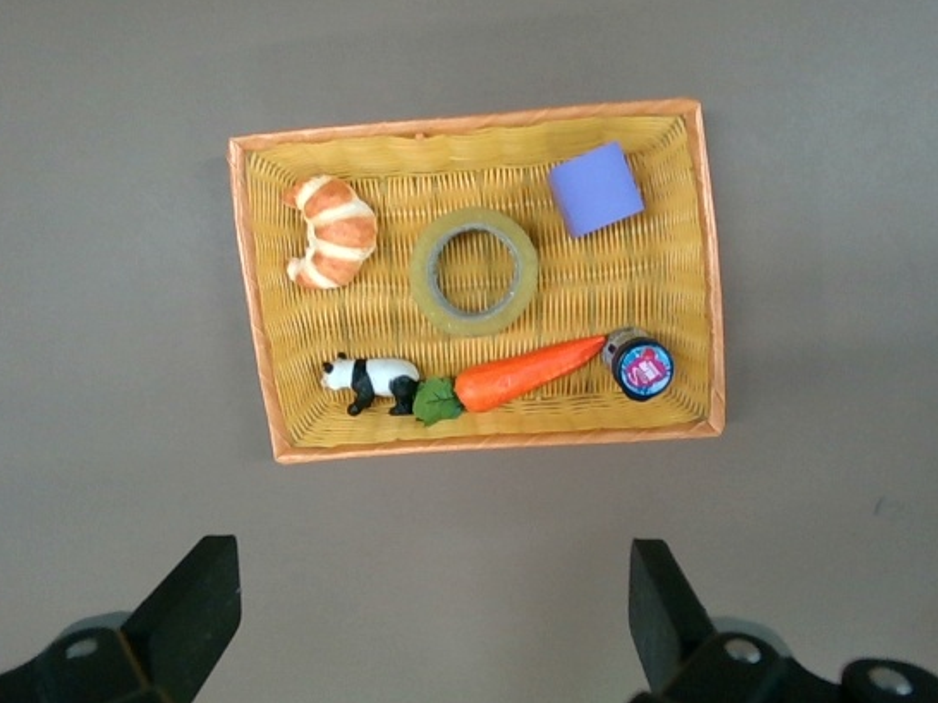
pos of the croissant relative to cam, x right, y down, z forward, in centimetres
(-11.8, -9.4, 57.5)
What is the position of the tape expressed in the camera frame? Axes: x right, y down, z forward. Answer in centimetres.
(-1.9, -0.6, 58.2)
